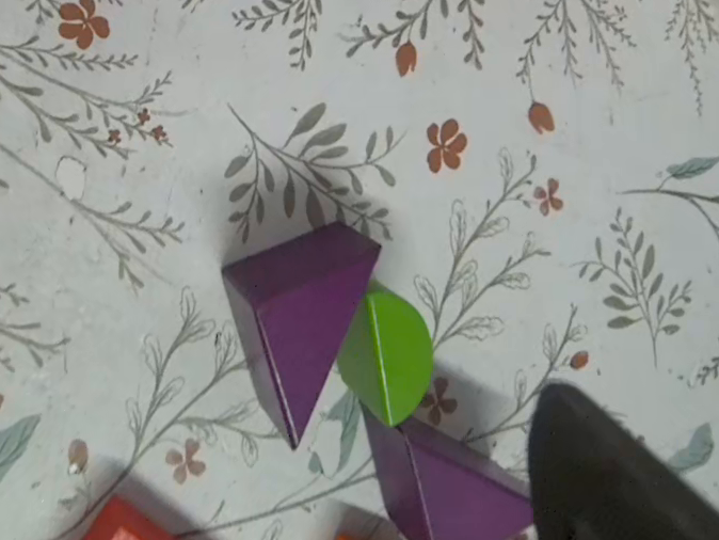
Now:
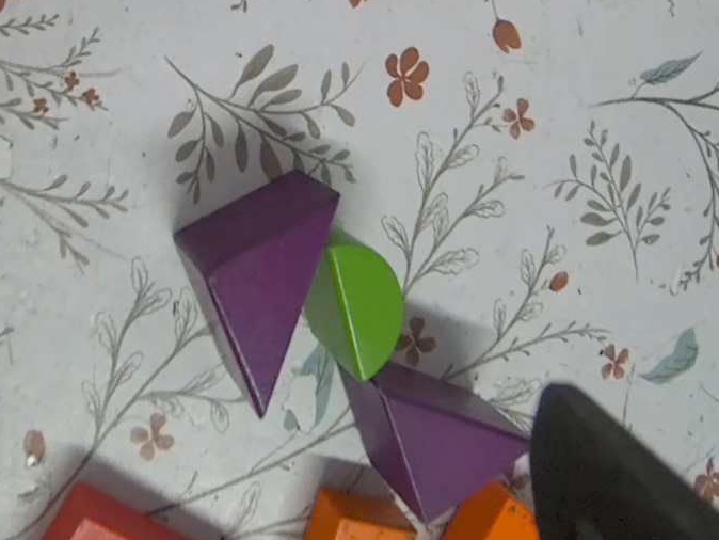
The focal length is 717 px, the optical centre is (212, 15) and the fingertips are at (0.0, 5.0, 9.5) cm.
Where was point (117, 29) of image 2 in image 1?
[188, 74]
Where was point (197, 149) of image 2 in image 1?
[250, 192]
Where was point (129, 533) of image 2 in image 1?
out of view
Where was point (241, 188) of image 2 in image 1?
[286, 233]
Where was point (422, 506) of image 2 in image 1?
out of view
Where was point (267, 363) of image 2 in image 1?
[302, 399]
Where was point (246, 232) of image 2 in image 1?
[289, 274]
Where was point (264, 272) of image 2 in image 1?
[307, 310]
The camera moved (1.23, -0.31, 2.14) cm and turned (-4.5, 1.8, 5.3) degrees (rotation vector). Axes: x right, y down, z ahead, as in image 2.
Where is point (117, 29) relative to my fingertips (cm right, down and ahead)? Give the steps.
Same point in image 1: (188, 74)
Lens distortion: small
Corrected for the turn = (188, 74) rotated by (4.5, -1.8, -5.3) degrees = (169, 21)
Disparity in x = 169 - 117 = 52 px
Pixels from centre = 169 - 212 = -43 px
Depth = (focal length * move right - pixels from centre * move ahead) / disparity = (717 * 1.23 - (-43) * 2.14) / 52 = (881.91 - (-92.02)) / 52 = 973.93 / 52 = 18.7 cm
Right of the camera = (x - centre x) * depth / focal length = (117 - 212) * 18.7 / 717 = -2.5 cm
Down from the camera = (y - centre y) * depth / focal length = (29 - 15) * 18.7 / 717 = 0.4 cm
From the fingertips = (right, down, depth) - fingertips = (-2.5, 0.4, 18.7) - (0.0, 5.0, 9.5) = (-2.5, -4.6, 9.2) cm
Between the fingers? no
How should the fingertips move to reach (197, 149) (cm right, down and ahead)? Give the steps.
Same point in image 1: (250, 192)
Lens distortion: small
Corrected for the turn = (250, 192) rotated by (4.5, -1.8, -5.3) degrees = (240, 130)
Disparity in x = 240 - 197 = 43 px
Pixels from centre = 240 - 212 = 28 px
Depth = (focal length * move right - pixels from centre * move ahead) / disparity = (717 * 1.23 - 28 * 2.14) / 43 = (881.91 - 59.92) / 43 = 821.99 / 43 = 19.1 cm
Right of the camera ~ -0.4 cm
Down from the camera ~ 3.4 cm
From the fingertips = (right, down, depth) - fingertips = (-0.4, 3.4, 19.1) - (0.0, 5.0, 9.5) = (-0.4, -1.6, 9.6) cm
Between the fingers? no
